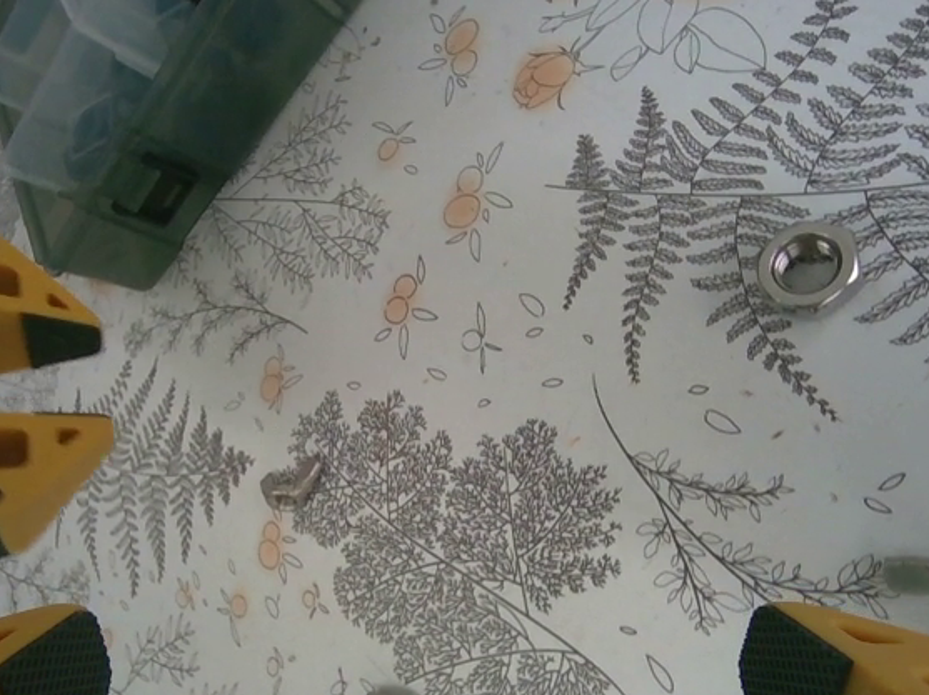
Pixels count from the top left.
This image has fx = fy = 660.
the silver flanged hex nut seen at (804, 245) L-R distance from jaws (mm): right by 81
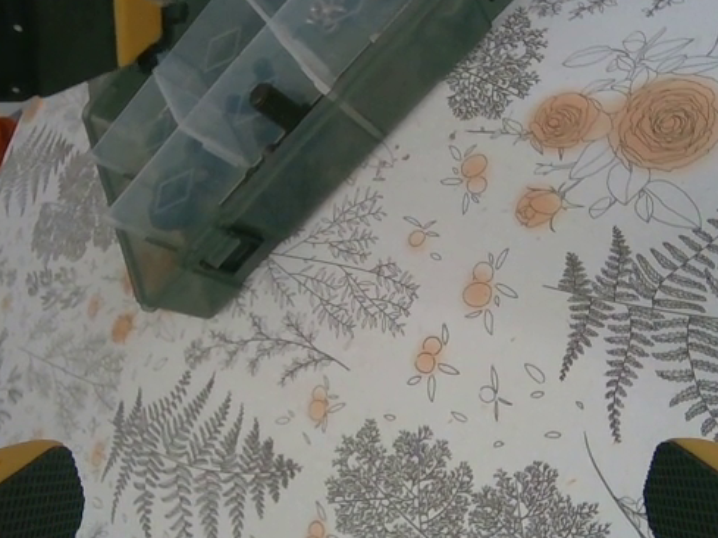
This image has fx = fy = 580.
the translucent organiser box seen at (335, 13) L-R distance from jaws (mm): left by 14
